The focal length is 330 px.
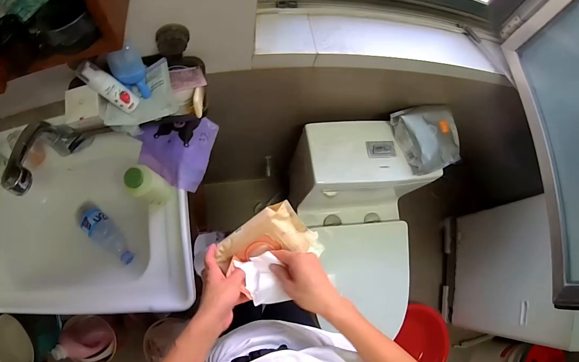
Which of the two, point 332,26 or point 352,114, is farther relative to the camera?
point 352,114

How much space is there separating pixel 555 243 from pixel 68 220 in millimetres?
1172

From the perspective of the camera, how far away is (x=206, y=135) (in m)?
0.702

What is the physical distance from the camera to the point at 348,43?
0.648 meters

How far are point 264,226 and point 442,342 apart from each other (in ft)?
4.112

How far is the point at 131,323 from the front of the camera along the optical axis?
1.160 metres

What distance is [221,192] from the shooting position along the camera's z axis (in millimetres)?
1283

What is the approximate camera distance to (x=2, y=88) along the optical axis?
0.994 ft

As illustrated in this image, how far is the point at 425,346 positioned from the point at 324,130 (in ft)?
3.717

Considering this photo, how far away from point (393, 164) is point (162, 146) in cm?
59.0

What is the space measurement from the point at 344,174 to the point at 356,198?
1.054 ft

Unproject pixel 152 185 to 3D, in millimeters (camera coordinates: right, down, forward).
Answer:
(-258, 6, 586)

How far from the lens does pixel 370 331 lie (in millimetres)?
404

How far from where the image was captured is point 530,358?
3.332 feet

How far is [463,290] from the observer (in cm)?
133.5

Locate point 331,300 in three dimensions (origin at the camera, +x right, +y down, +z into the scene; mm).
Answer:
(60, 161, 428)

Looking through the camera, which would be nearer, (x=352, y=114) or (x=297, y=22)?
(x=297, y=22)

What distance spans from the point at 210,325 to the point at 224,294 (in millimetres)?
49

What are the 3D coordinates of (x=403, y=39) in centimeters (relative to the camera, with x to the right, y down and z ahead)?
(26.7, -32.9, 67.7)

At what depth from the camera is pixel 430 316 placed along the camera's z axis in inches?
50.35
